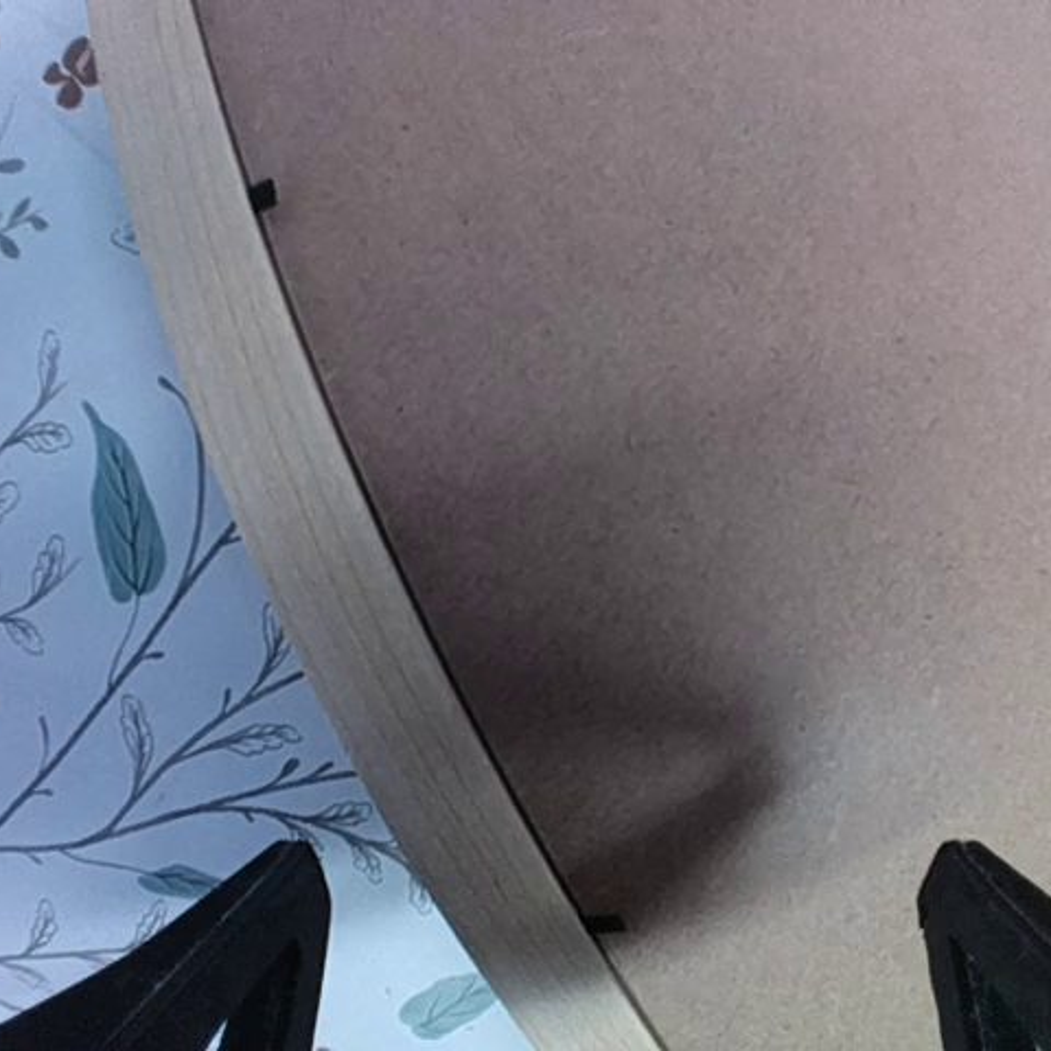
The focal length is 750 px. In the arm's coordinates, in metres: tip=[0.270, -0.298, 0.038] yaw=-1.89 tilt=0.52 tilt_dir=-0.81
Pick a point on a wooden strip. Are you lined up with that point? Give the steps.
Wooden strip: pixel (276, 454)
Where the gripper would land: (599, 846)
Error right in the picture ≈ -0.046 m
Error up in the picture ≈ 0.061 m
Picture right, in the arm's axes = (cos(yaw), sin(yaw)) = (cos(-1.89), sin(-1.89)) = (-0.314, -0.949)
Picture up, in the arm's axes = (-sin(yaw), cos(yaw)) = (0.949, -0.314)
Move = error right × picture right + error up × picture up = -0.046 × (-0.314, -0.949) + 0.061 × (0.949, -0.314) = (0.072, 0.024) m
Target = tip + move = (0.270, -0.298) + (0.072, 0.024) = (0.342, -0.274) m
Length of the move = √(0.072² + 0.024²) = 0.076 m
Lined up (within 0.02 m)? 0.076 ≥ 0.02, so no
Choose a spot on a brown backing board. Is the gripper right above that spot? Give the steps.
Brown backing board: pixel (828, 382)
Where the gripper would land: (599, 846)
Error right in the picture ≈ 0.038 m
Error up in the picture ≈ 0.075 m
Picture right, in the arm's axes = (cos(yaw), sin(yaw)) = (cos(-1.89), sin(-1.89)) = (-0.314, -0.949)
Picture up, in the arm's axes = (-sin(yaw), cos(yaw)) = (0.949, -0.314)
Move = error right × picture right + error up × picture up = 0.038 × (-0.314, -0.949) + 0.075 × (0.949, -0.314) = (0.059, -0.060) m
Target = tip + move = (0.270, -0.298) + (0.059, -0.060) = (0.329, -0.358) m
Length of the move = √(0.059² + (-0.060)²) = 0.084 m
Lined up (within 0.02 m)? 0.084 ≥ 0.02, so no
